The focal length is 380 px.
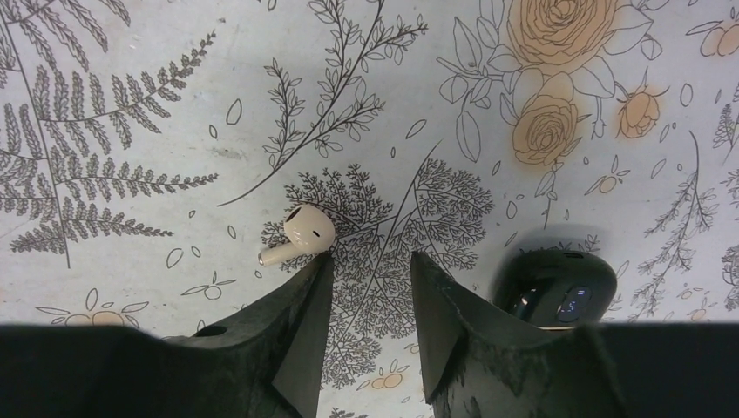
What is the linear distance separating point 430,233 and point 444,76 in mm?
62

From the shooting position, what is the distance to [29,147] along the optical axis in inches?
4.32

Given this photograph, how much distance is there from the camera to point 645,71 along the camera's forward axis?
0.447 ft

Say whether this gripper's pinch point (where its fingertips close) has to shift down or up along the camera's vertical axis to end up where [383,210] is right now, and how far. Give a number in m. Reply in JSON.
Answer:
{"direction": "up", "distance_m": 0.019}

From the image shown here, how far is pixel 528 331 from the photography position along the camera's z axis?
70 mm

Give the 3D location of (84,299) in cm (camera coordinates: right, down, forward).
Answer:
(-10.7, 3.2, 13.8)

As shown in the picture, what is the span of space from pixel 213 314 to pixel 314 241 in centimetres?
5.6

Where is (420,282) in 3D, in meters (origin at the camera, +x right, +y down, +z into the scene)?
(0.015, 0.022, 0.118)

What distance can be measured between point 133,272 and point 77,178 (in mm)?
38

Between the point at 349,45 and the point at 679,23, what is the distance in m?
0.116

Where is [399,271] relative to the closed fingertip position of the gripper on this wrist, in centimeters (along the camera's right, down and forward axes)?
(1.2, 0.6, 1.2)

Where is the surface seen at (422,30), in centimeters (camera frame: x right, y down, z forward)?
(1.5, -5.6, 11.5)

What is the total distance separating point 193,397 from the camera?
1.69 inches

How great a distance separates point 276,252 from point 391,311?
61 mm

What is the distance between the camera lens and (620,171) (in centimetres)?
15.7

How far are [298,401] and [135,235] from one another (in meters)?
0.087

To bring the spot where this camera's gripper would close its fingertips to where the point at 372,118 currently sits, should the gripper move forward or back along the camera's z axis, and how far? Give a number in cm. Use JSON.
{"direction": "back", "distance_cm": 2.4}

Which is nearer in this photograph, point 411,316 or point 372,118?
point 372,118

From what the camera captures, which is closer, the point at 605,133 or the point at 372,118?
the point at 372,118

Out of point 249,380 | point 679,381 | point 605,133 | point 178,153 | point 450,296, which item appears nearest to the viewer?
point 679,381

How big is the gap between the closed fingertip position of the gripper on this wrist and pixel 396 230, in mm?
15

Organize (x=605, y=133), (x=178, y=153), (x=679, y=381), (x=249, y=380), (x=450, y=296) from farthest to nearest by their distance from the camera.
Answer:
(x=605, y=133) > (x=178, y=153) > (x=450, y=296) > (x=249, y=380) > (x=679, y=381)

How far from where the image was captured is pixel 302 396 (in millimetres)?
88

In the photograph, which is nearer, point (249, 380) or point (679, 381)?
point (679, 381)

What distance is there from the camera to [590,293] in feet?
0.517

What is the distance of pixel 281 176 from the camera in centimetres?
12.9

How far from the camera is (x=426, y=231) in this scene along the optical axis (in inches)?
6.03
